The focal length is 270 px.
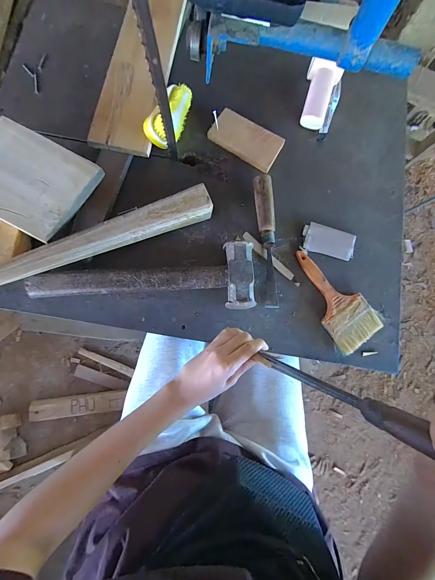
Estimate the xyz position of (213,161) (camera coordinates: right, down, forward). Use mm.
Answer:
(-8, -245, 512)

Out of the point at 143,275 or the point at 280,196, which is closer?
the point at 143,275

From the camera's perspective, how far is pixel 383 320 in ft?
1.57

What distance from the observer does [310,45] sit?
0.29m

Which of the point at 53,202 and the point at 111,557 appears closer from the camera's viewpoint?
the point at 111,557

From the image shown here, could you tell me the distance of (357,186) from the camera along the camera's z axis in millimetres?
526

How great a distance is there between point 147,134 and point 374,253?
463mm

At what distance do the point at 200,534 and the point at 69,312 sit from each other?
14.27 inches

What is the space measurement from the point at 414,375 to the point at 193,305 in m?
1.31

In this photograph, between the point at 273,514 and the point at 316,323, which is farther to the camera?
the point at 316,323

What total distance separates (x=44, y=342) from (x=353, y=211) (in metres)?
1.19

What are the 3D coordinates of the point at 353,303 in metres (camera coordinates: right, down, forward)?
(0.238, 0.024, 0.469)

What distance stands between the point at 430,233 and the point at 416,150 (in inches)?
20.49

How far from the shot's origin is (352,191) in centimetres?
52.4

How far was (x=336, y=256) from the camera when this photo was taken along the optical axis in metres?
0.49

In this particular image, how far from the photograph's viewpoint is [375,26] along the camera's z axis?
0.26 m

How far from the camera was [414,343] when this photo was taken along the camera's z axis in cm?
128.9

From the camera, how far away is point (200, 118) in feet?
1.69

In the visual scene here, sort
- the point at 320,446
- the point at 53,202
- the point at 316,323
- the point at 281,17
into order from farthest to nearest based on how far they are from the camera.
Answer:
the point at 320,446
the point at 316,323
the point at 53,202
the point at 281,17

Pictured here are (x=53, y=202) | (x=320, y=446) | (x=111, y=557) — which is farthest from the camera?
(x=320, y=446)

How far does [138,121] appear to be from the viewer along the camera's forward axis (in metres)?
0.48

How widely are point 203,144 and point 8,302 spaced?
437 mm

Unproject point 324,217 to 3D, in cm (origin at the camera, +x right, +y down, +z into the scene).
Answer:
(20.7, -14.0, 51.6)
